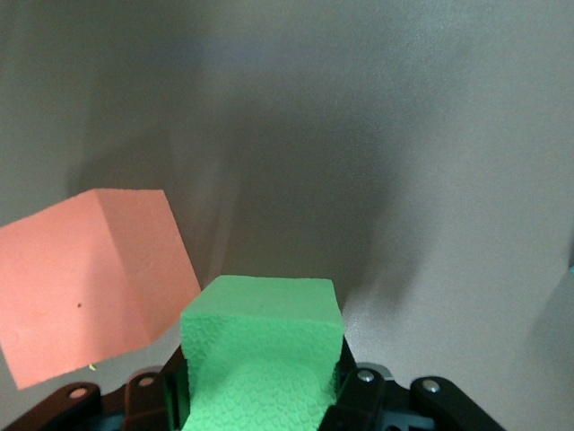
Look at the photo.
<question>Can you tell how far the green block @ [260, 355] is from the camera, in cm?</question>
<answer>roughly 12.6 centimeters</answer>
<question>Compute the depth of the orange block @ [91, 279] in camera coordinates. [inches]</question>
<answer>roughly 4.9 inches</answer>
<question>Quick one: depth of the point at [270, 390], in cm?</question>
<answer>roughly 12.6 centimeters</answer>
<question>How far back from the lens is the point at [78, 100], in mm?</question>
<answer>roughly 184 millimeters</answer>
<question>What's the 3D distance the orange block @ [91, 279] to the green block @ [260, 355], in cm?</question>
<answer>roughly 6.7 centimeters</answer>
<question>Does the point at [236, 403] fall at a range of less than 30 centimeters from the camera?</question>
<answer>yes</answer>
